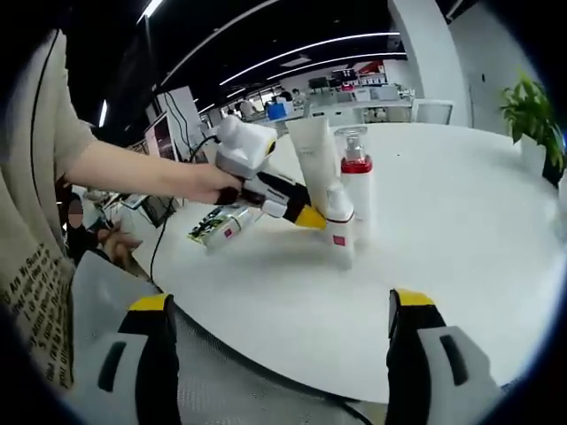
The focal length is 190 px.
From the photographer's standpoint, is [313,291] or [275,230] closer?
[313,291]

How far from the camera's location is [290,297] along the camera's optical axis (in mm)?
229

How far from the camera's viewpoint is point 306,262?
0.27 metres

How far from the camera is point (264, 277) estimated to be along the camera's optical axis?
0.889 ft

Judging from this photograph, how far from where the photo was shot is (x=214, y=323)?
0.22m

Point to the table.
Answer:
[462, 230]

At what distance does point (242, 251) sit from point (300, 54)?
561.6 centimetres

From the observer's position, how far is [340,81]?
12.267ft

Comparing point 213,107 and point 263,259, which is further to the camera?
point 213,107

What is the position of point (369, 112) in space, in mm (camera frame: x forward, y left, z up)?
(3675, -2136, 2406)

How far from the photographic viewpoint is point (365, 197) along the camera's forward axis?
0.702ft

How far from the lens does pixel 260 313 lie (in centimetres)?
21.8

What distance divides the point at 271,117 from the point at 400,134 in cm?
258.2

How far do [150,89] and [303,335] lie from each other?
0.72 metres

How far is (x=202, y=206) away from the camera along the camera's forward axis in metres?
0.58

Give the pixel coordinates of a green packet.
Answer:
(220, 227)

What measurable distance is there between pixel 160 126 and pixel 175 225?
0.44 meters

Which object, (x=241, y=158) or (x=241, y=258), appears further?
(x=241, y=258)

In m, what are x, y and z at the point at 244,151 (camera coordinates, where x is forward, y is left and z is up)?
(0.228, 0.047, 0.078)

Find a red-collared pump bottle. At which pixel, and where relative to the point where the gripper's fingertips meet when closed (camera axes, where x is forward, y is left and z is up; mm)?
(356, 181), offset (79, -78, 92)

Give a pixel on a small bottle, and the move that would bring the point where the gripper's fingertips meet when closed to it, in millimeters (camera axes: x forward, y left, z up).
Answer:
[338, 225], offset (75, -53, 41)

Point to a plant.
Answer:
(532, 111)
